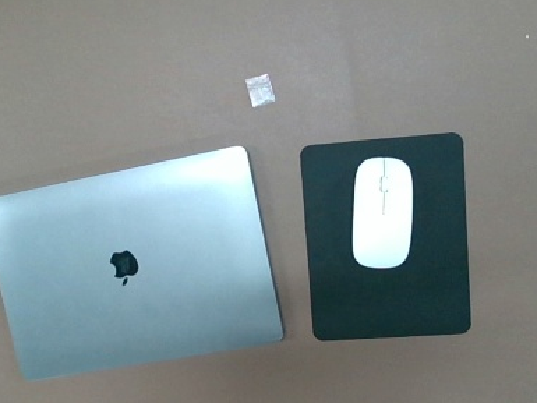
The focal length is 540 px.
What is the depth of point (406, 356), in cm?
56.9
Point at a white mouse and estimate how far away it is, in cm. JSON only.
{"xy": [384, 184], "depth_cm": 54.9}
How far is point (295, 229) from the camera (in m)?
0.569
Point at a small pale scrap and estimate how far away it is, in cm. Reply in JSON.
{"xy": [260, 89], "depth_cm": 55.7}
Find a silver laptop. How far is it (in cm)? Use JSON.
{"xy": [133, 265], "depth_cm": 57.9}
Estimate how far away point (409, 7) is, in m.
0.532
